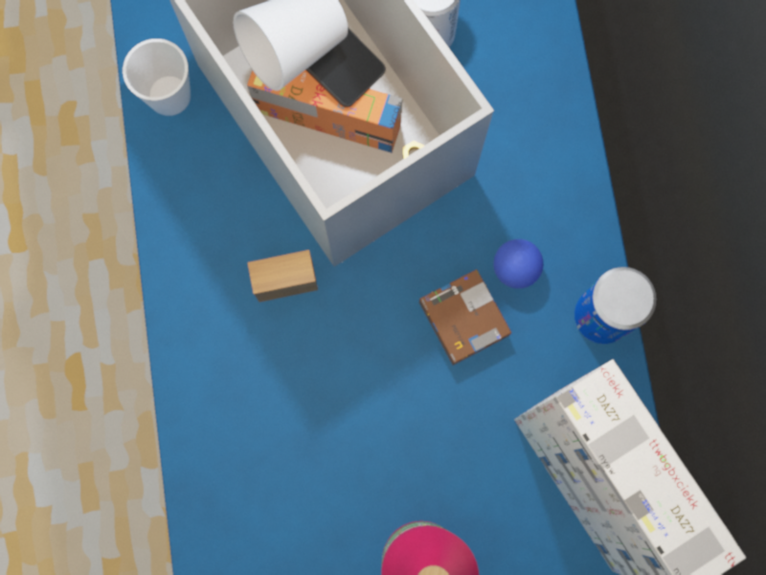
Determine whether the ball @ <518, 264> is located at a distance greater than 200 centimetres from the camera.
nope

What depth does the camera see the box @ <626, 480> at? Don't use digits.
ninety-one centimetres

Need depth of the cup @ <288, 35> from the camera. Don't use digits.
one hundred nine centimetres

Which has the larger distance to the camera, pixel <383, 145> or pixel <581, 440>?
pixel <383, 145>

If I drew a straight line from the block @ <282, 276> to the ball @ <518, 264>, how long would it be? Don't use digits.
twenty-six centimetres

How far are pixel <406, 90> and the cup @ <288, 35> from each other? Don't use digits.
twenty-three centimetres

